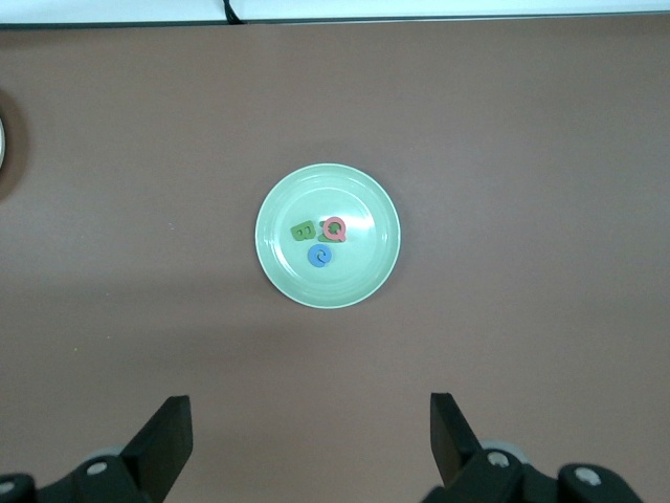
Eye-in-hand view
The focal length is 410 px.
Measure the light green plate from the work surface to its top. 1.6 cm
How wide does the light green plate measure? 19.9 cm
